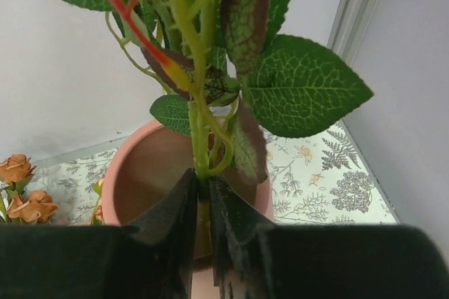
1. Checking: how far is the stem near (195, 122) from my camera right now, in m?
0.114m
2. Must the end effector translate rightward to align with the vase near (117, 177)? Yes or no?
no
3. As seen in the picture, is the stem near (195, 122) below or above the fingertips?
above
